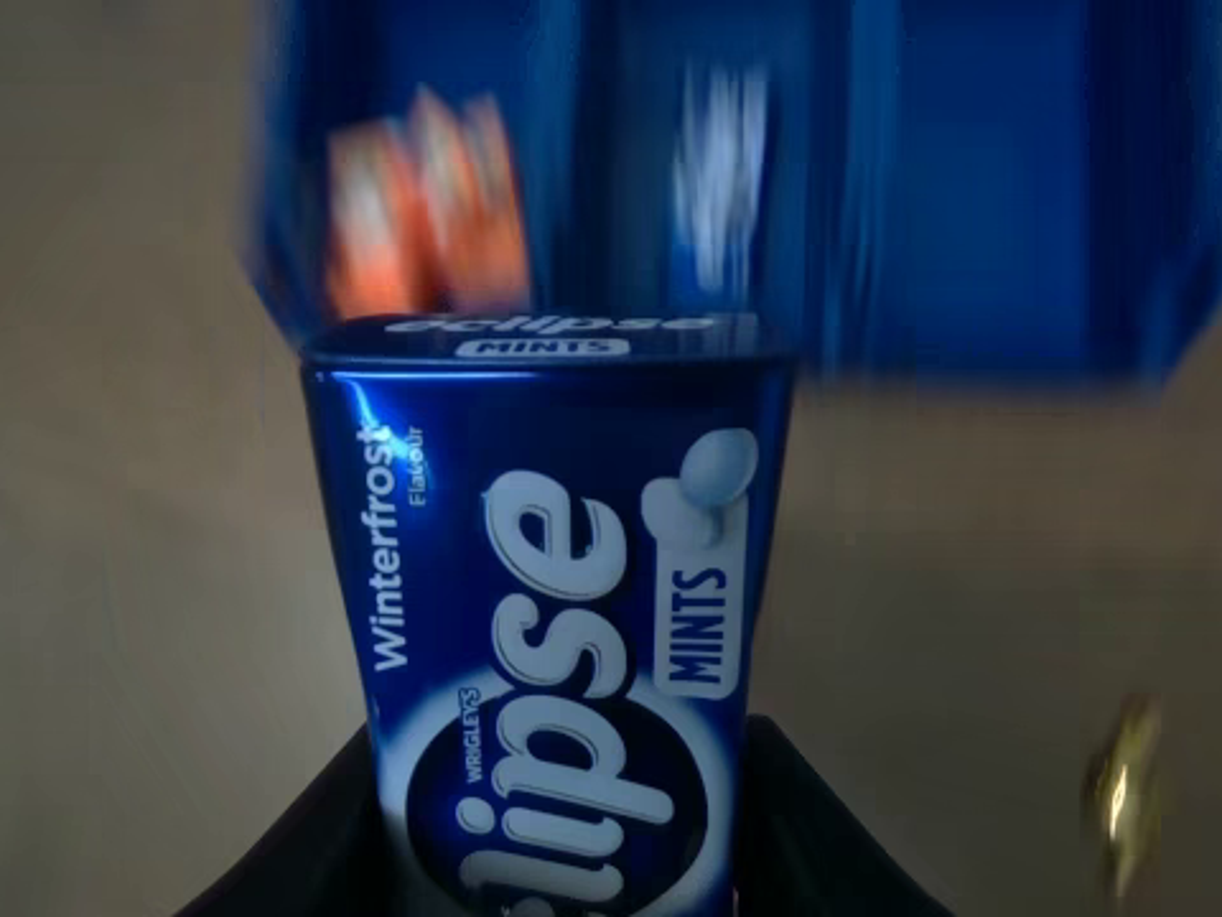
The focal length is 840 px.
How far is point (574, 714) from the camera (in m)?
0.067
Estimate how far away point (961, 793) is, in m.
0.295
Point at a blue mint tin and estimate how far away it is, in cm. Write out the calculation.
Pixel: (548, 447)
Opposite edges: (350, 619), (754, 614)
Span in pixels = √((754 − 350)² + (619 − 614)²) = 404 px
Physical span ≈ 3.2 cm
Depth = focal length × physical span ÷ span in pixels = 840 × 3.2 ÷ 404 = 6.7 cm
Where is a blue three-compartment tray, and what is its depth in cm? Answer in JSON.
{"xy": [1001, 230], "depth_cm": 32.1}
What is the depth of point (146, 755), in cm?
33.5
